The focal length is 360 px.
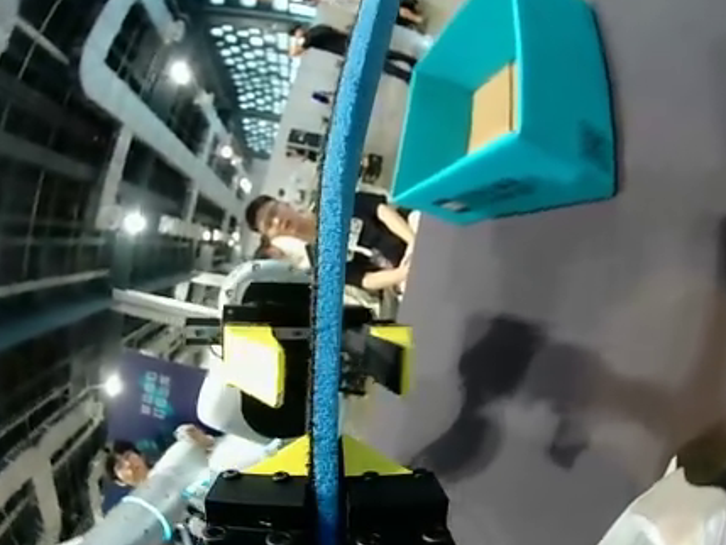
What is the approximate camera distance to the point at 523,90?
0.268 meters

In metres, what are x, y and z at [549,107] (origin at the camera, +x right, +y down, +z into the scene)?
(0.176, -0.157, 0.276)

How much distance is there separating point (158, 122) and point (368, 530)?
780.7 cm

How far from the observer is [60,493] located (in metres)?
3.988

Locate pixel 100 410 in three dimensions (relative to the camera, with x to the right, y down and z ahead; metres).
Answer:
(-5.569, 2.852, 5.668)

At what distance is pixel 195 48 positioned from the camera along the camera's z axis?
610.9 cm

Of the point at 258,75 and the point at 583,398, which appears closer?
the point at 583,398

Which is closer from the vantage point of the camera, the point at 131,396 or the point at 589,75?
the point at 589,75

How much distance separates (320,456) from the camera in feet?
0.256

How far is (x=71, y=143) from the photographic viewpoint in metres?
4.150

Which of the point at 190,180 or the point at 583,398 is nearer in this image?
the point at 583,398

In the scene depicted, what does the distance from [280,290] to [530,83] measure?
0.285 meters

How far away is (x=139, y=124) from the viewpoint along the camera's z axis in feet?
17.915

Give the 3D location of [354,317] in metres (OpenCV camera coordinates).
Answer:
(-0.005, 0.028, 0.223)

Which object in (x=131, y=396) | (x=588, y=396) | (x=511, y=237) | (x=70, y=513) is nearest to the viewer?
(x=588, y=396)

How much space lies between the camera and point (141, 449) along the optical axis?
56.04 inches

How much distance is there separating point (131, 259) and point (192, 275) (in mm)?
1442

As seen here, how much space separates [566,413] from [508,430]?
98 millimetres

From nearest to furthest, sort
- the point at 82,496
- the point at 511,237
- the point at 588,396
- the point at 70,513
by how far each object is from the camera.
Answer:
the point at 588,396, the point at 511,237, the point at 70,513, the point at 82,496

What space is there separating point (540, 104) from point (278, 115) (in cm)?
790.9

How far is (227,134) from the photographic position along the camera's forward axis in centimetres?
725.5

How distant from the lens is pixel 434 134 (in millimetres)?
636

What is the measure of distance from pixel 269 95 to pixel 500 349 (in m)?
7.998
